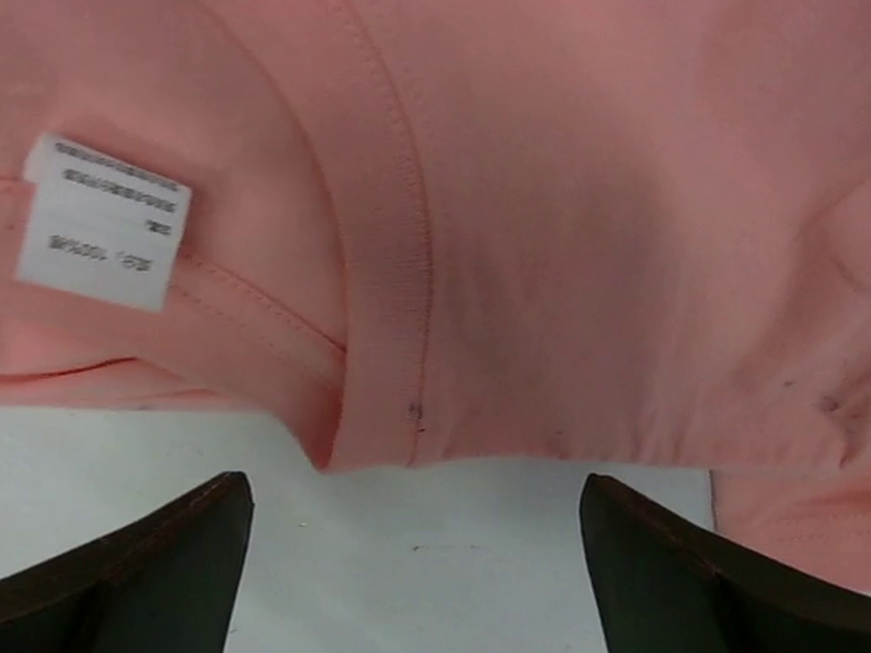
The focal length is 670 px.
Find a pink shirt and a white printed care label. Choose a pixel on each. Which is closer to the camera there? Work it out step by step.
Pink shirt: at (592, 226), depth ~ 14.7 cm
White printed care label: at (106, 222), depth ~ 11.5 cm
Depths: 11.5 < 14.7
Closer to the camera: white printed care label
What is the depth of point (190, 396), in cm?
16.0
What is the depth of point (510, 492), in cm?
19.6
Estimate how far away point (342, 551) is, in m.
0.20
